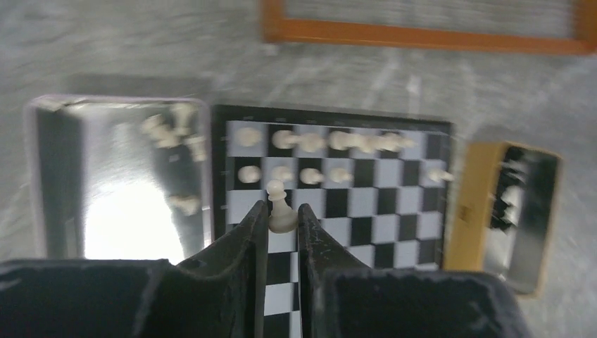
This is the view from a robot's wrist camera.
Input: What's the depth of the point at 184,43 in this frame in m?
Output: 0.274m
Input: Is the point at 171,145 more distant from the camera than 0.4m? (yes/no)
Output: no
Input: How much farther off is the point at 477,193 than the point at 184,187 in m?
Output: 0.088m
Input: The point at 108,270 is how far from the camera in m?
Output: 0.034m
Input: What's the length of the vector from the point at 171,145 to the point at 108,270 in m?
Output: 0.253m
Input: Is the camera more than 0.1m away from the point at 139,254? (yes/no)
Output: yes
